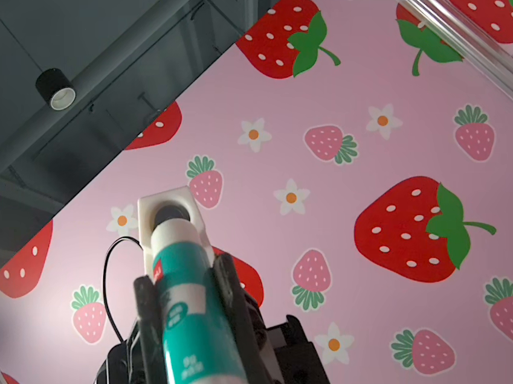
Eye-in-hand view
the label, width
0.016 meters
